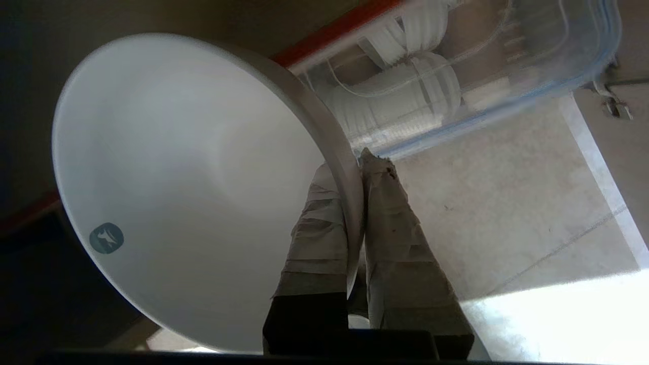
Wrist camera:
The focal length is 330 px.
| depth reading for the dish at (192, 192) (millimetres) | 129 |
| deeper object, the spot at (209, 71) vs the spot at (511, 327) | spot at (511, 327) |
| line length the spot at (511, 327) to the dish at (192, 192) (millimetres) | 729 |
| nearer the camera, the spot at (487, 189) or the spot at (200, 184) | spot at (200, 184) |
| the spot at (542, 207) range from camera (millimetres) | 576 |
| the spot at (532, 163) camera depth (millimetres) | 566 |
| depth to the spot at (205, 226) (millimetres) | 131 |
